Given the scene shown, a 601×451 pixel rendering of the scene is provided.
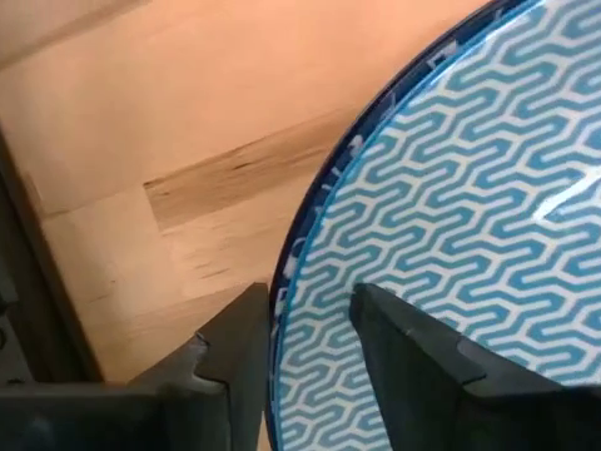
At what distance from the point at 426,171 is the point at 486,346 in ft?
0.184

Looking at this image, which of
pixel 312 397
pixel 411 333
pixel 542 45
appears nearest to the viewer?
pixel 411 333

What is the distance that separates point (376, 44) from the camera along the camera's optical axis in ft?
0.398

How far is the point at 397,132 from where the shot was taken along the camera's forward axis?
0.109 m

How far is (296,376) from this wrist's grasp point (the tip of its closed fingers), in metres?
0.030

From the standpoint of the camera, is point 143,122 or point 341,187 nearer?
point 341,187

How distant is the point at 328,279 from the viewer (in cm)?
11.8

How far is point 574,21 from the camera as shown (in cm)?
10.3

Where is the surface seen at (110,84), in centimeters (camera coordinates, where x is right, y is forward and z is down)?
(-6.4, 13.3, -4.7)

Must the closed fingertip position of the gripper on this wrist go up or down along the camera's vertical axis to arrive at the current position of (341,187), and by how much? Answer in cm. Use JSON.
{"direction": "up", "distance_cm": 3.0}

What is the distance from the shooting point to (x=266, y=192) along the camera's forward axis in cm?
13.3

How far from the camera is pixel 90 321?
5.90 inches

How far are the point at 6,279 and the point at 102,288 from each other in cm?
3.1

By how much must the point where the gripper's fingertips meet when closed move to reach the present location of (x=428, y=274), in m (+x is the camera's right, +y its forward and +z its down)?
(0.033, 0.009, -0.006)

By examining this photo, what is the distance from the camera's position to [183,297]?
143mm

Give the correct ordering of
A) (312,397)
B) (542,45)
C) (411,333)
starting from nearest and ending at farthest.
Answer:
(411,333)
(542,45)
(312,397)

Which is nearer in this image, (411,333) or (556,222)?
(411,333)

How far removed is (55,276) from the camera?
0.475 ft

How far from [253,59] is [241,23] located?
1.2 centimetres

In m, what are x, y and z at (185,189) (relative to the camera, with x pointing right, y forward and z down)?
(-0.039, 0.136, -0.012)

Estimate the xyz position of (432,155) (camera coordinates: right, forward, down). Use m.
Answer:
(0.035, 0.111, -0.019)

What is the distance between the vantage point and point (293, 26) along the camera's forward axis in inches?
4.85

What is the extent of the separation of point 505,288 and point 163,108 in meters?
0.120

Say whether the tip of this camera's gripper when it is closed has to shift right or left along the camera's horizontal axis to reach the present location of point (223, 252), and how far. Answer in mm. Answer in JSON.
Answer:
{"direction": "left", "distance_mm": 31}

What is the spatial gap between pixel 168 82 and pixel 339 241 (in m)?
0.076

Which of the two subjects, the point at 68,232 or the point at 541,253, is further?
the point at 68,232

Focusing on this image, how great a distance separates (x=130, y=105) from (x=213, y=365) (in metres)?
0.104
